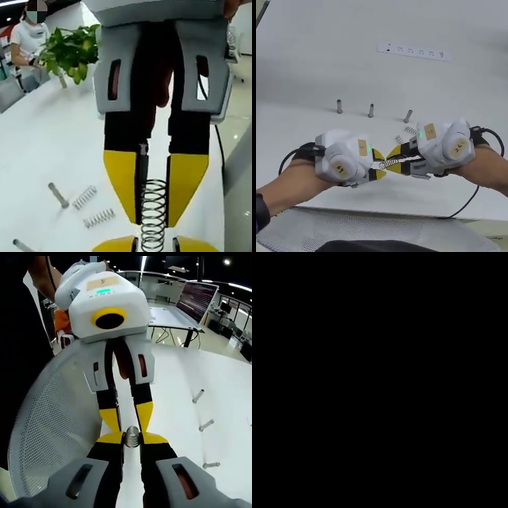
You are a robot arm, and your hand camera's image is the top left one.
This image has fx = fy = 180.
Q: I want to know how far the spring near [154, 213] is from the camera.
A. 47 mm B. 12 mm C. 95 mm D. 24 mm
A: C.
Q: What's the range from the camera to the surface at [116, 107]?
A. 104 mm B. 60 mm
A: A.
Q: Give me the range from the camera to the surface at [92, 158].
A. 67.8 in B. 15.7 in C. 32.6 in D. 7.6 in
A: B.
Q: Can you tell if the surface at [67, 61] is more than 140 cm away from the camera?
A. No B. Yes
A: A.
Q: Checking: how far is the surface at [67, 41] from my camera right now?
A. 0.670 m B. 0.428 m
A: A.
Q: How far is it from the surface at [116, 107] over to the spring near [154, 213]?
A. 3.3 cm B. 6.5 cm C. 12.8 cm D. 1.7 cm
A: B.
